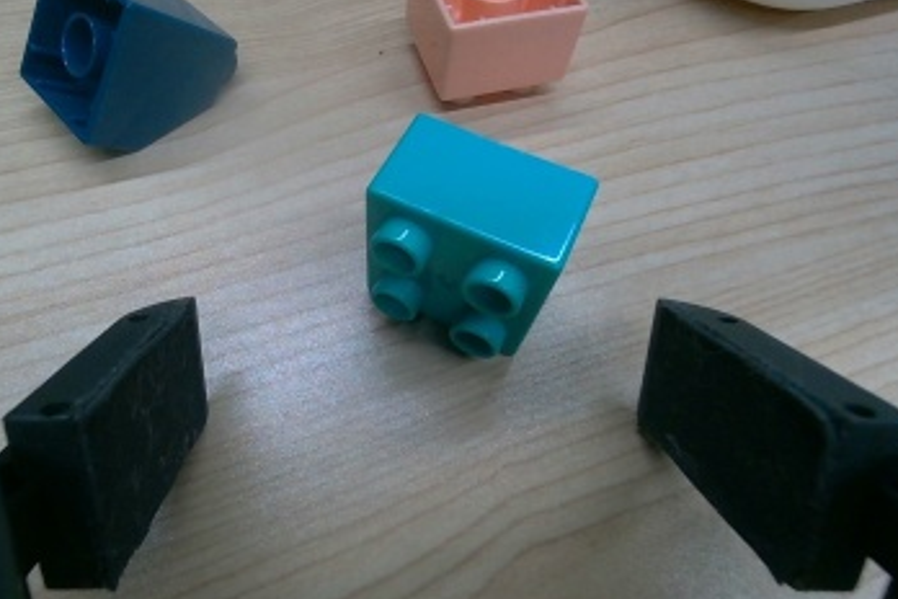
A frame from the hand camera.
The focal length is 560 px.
**To reach the salmon brick at x=494, y=34, which vertical direction in the picture must the teal brick at x=481, y=233 travel?**
Up

**Is the width of the teal brick at x=481, y=233 smaller than 0.7 in?**
Nope

**Would a person carrying the teal brick at x=481, y=233 over to the dark blue wedge have to move it toward the right or the left side of the photo?**
Left

**The dark blue wedge stays put; if you carried the salmon brick at x=494, y=34 there, would you move it right or left across the image?**
Left

**On the screen, which way vertically is the teal brick at x=481, y=233 from the dark blue wedge? Up or down?**
Down

